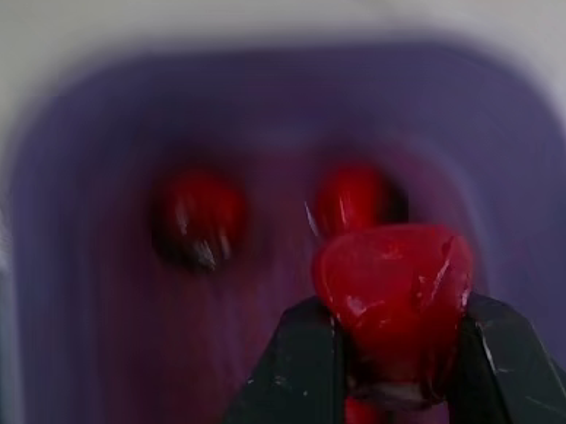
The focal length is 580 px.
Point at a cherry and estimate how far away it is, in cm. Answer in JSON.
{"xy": [393, 279], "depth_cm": 7.9}
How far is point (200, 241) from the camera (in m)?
0.179
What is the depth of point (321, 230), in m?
0.195
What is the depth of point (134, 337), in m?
0.181
